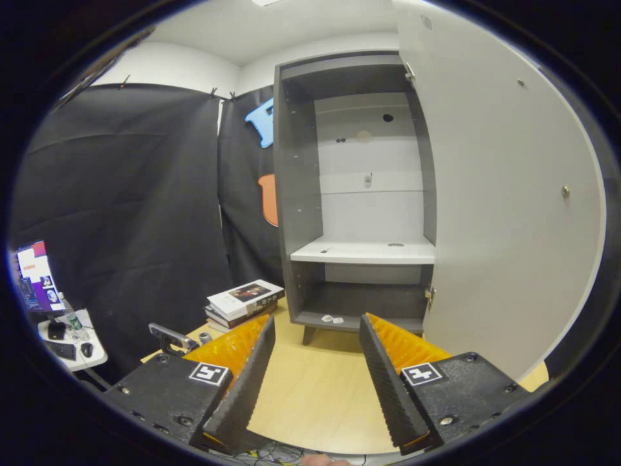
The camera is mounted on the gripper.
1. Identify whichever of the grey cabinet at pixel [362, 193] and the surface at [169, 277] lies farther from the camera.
That would be the surface at [169, 277].
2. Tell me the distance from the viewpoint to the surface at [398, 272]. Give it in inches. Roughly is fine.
Approximately 27in.
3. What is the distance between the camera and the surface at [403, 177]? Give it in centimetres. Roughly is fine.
About 61cm from the camera.
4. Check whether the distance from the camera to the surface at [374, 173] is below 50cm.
No.
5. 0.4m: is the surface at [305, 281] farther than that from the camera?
Yes.
